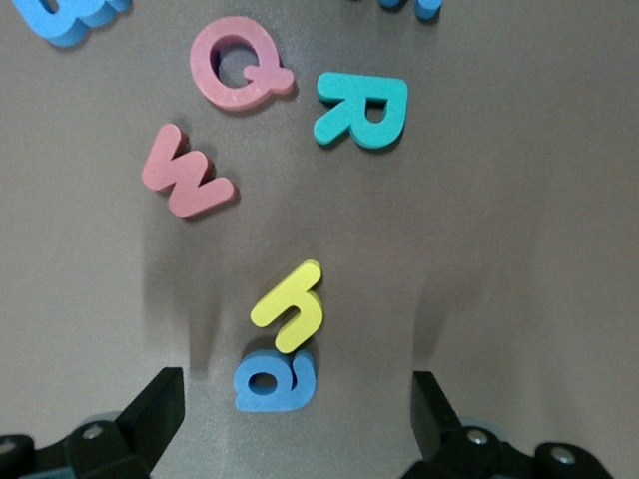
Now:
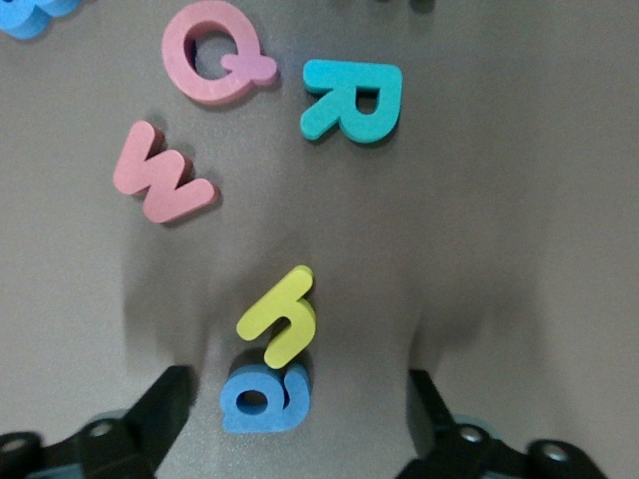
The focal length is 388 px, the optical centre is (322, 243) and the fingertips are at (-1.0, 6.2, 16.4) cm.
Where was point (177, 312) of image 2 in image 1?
[196, 300]
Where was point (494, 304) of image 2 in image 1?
[488, 300]
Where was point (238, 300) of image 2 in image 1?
[252, 290]
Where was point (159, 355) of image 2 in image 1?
[177, 339]
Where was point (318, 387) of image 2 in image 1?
[323, 371]
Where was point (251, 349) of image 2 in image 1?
[263, 335]
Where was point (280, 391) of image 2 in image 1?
[289, 373]
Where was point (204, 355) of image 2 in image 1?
[219, 340]
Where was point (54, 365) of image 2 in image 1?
[81, 346]
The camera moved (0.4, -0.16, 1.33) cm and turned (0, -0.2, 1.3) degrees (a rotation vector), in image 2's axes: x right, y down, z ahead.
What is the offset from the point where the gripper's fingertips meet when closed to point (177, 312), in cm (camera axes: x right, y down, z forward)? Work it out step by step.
Same point in image 1: (196, 300)
Lens distortion: small
With the camera's turn undone = (196, 300) rotated by (0, 0.2, -1.3) degrees = (199, 303)
Shift in x = 199 - 177 = 22 px
Pixels from centre = 199 - 322 = -123 px
Depth = (focal length × move right - pixels from centre × move ahead) / shift = (388 × 0.4 - (-123) × 1.33) / 22 = (155.2 - (-163.59)) / 22 = 318.79 / 22 = 14.5 cm
Right of the camera = (x - centre x) × depth / focal length = (177 - 322) × 14.5 / 388 = -5.4 cm
Down from the camera = (y - centre y) × depth / focal length = (312 - 243) × 14.5 / 388 = 2.6 cm
Offset = (right, down, depth) - fingertips = (-5.4, 2.6, 14.5) - (-1.0, 6.2, 16.4) = (-4.4, -3.6, -1.9) cm
Between the fingers? no
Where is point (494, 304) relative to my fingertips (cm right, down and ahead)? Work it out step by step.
Same point in image 1: (488, 300)
Lens distortion: small
With the camera's turn undone = (488, 300) rotated by (0, 0.2, -1.3) degrees = (491, 296)
Shift in y = 296 - 304 = -8 px, too small to triangulate
Depth by eye ≈ 14.6 cm
Right of the camera = (x - centre x) × depth / focal length = (494 - 322) × 14.6 / 388 = 6.5 cm
Down from the camera = (y - centre y) × depth / focal length = (304 - 243) × 14.6 / 388 = 2.3 cm
Offset = (right, down, depth) - fingertips = (6.5, 2.3, 14.6) - (-1.0, 6.2, 16.4) = (7.5, -3.9, -1.8) cm
Between the fingers? no
